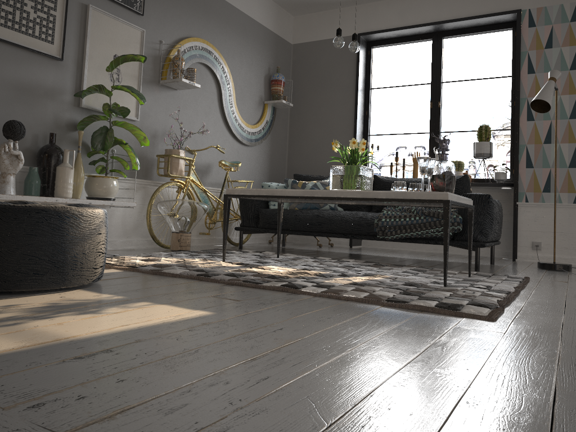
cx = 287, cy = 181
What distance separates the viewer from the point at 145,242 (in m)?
4.36

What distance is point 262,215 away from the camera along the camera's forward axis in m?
4.62

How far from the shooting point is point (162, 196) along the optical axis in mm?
4563

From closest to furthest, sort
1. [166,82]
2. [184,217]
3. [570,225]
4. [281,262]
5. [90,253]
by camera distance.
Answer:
1. [90,253]
2. [281,262]
3. [184,217]
4. [166,82]
5. [570,225]

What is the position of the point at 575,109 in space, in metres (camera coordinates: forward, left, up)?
(4.92, -2.84, 0.72)

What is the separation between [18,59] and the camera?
3372 millimetres

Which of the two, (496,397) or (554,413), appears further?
(496,397)

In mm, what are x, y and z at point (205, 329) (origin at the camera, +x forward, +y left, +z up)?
(1465, 244, -434)

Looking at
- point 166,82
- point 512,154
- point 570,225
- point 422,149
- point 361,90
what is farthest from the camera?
point 422,149

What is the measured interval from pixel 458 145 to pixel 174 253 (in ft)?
113

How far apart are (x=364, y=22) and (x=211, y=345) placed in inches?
217

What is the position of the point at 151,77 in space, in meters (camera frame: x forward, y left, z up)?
(4.43, 1.22, 0.93)

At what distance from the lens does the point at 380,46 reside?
20.5 feet

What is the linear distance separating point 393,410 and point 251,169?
4985 millimetres

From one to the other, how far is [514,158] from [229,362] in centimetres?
472

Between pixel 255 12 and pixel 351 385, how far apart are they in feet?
17.8

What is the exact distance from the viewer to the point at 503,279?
3.09 metres

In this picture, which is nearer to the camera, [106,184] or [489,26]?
[106,184]

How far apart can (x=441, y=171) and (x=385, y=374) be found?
7.16 feet

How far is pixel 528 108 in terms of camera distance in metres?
5.13

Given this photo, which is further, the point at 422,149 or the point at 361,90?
the point at 422,149

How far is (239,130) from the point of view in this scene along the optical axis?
218 inches

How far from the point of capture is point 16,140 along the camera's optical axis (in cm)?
319
